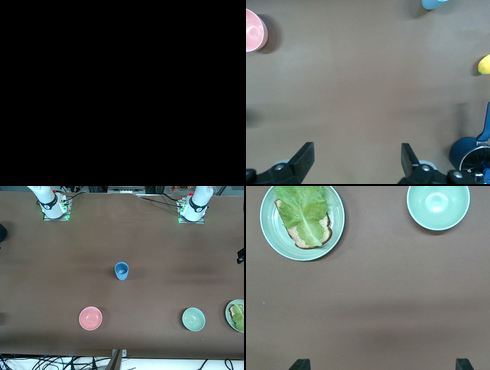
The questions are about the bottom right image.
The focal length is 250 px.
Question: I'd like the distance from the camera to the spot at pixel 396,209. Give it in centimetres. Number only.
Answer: 57.4

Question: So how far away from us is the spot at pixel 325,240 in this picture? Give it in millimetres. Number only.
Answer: 591

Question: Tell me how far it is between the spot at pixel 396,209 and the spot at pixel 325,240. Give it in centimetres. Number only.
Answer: 18.3

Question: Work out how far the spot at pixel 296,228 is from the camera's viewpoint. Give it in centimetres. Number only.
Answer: 58.7

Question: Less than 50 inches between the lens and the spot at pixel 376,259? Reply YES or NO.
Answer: YES

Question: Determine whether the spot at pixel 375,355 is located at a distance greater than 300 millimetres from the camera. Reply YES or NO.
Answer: YES

